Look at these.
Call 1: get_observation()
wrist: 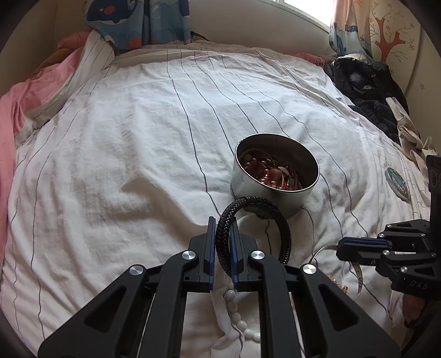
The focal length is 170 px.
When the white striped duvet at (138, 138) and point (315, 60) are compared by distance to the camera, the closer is the white striped duvet at (138, 138).
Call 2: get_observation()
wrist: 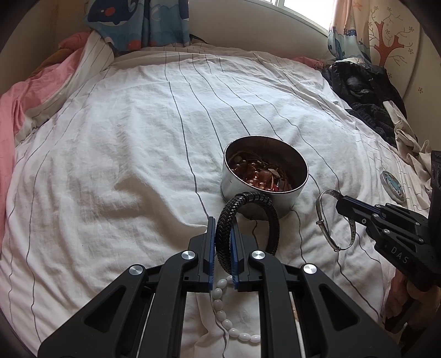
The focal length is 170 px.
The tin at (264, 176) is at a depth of 8 inches.
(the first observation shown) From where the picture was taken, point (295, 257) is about 6 inches away.
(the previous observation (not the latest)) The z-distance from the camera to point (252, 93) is 15 inches.
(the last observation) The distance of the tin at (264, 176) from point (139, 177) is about 6 inches.
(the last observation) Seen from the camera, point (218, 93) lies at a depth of 16 inches.
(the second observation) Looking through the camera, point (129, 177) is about 6 inches away.
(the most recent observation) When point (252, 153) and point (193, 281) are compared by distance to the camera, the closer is point (193, 281).
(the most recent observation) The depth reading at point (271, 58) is 28 inches.
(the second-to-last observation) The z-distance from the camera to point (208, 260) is 3 inches.
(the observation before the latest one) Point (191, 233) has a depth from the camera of 5 inches.
